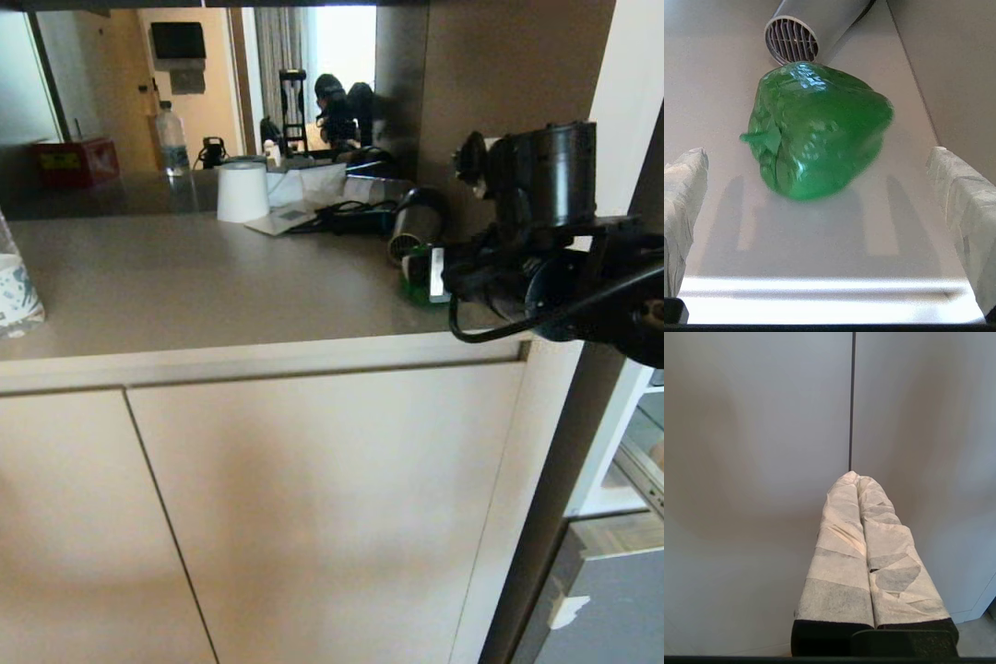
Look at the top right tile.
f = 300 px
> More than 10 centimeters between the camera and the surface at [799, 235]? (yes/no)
Yes
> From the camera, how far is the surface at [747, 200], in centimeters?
19 centimeters
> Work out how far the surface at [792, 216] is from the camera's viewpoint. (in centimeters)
19 centimeters
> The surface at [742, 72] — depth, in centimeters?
26 centimeters
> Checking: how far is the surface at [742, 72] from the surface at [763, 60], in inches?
1 inch
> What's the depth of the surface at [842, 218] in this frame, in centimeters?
19 centimeters
